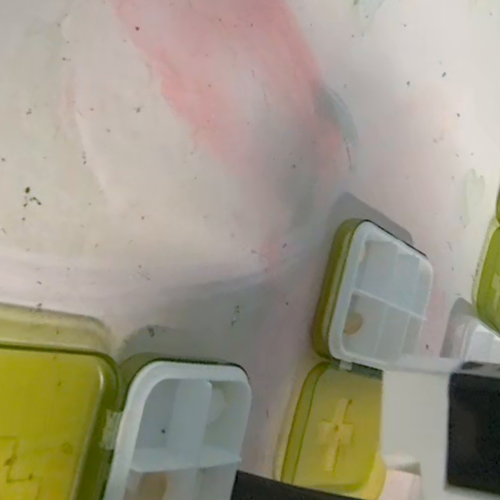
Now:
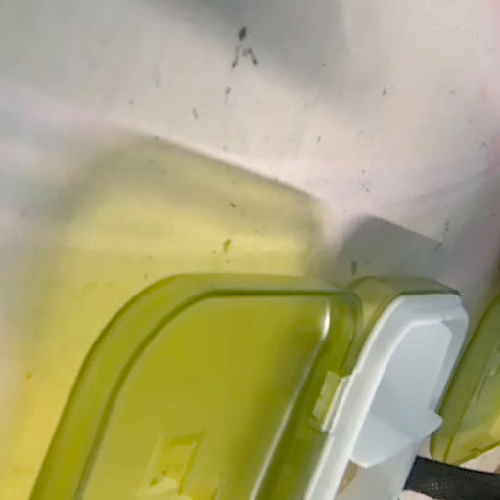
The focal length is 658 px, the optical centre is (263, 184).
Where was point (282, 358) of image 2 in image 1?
[85, 380]
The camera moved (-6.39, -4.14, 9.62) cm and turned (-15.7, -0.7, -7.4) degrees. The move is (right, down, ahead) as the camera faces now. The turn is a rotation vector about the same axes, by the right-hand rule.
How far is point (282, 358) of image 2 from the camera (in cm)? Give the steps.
In image 1: (85, 380)
Lens distortion: small, but non-square pixels can throw off triangulation
Depth ≈ 13.2 cm
